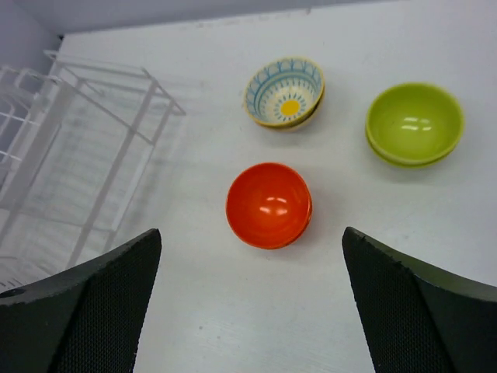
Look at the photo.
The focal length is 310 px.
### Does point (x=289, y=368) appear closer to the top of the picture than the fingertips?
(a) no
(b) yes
(a) no

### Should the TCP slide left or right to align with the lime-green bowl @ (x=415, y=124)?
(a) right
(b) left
(a) right

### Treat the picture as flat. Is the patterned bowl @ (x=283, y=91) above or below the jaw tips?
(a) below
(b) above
(b) above

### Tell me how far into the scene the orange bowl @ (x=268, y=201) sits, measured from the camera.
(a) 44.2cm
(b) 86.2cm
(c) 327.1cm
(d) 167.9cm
(a) 44.2cm

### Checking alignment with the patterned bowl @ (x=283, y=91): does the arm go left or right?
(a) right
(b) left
(a) right

